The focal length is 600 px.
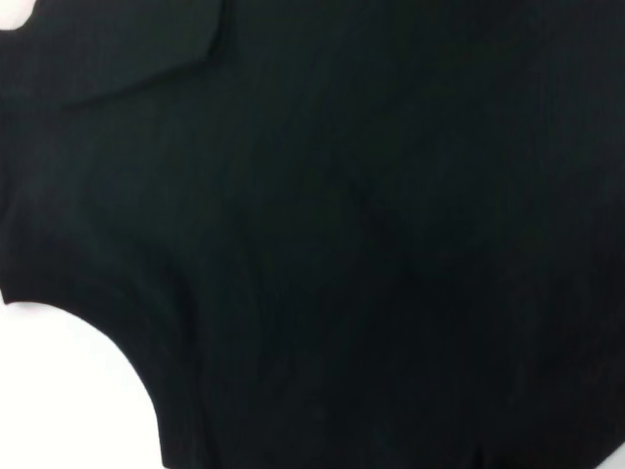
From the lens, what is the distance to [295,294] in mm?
268

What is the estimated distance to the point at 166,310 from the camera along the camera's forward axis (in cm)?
30.0

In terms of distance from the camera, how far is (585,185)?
0.221 m

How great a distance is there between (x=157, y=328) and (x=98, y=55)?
187 mm

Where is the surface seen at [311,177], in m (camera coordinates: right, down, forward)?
(0.000, -0.027, 0.281)

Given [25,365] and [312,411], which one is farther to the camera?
[25,365]

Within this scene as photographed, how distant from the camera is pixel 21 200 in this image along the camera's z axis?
0.378 m

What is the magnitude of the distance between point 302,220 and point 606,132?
129mm

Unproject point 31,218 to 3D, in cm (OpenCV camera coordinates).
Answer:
(-17.1, -1.0, 36.8)

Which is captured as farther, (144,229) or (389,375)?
(144,229)

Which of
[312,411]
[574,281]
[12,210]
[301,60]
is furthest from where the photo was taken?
[12,210]

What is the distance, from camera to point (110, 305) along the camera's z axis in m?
0.318

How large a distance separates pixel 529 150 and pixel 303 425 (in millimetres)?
144

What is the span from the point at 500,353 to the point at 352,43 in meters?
0.160

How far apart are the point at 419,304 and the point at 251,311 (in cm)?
8.1

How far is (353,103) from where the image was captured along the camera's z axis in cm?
28.0

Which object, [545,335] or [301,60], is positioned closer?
[545,335]

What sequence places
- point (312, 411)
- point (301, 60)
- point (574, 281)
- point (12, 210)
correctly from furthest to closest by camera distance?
point (12, 210) > point (301, 60) > point (312, 411) > point (574, 281)

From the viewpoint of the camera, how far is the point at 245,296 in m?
0.281

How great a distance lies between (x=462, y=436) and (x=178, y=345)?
0.140 m

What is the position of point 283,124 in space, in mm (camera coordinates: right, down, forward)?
(-14, -54, 297)

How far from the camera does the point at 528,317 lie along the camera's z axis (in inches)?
8.67

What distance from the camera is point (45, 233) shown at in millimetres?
358
